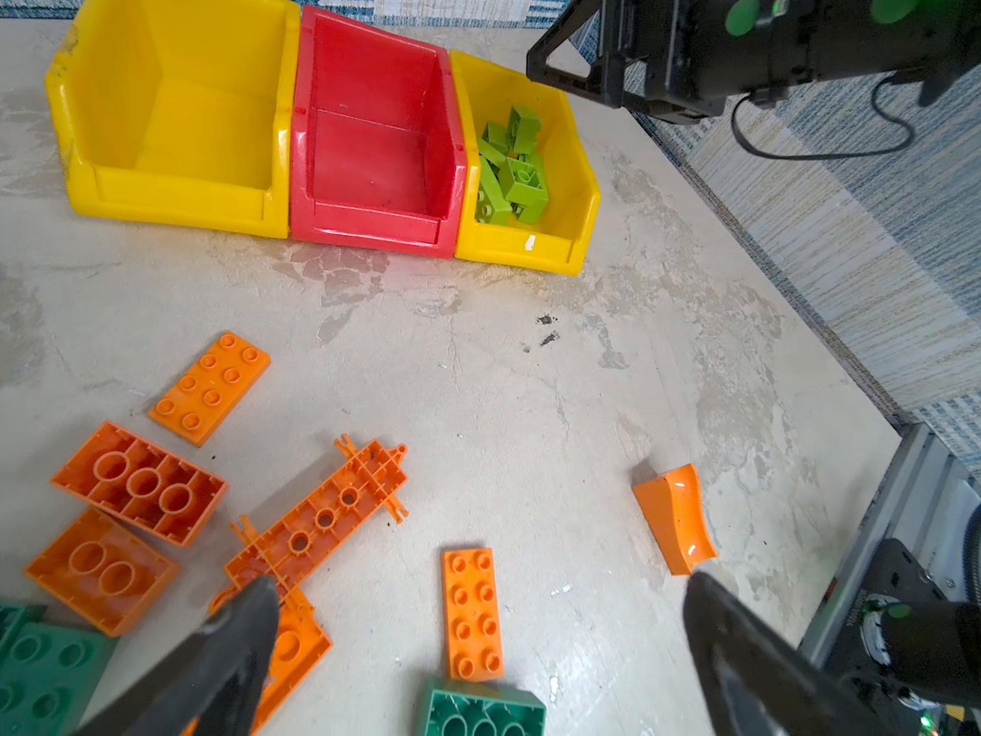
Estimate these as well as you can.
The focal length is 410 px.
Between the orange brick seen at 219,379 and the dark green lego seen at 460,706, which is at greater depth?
orange brick

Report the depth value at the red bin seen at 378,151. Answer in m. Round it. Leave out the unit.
0.39

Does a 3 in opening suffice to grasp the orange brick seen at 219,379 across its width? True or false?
True

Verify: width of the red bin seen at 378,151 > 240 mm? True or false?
False

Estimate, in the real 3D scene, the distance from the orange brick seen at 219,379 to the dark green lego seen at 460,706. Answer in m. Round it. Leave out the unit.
0.22

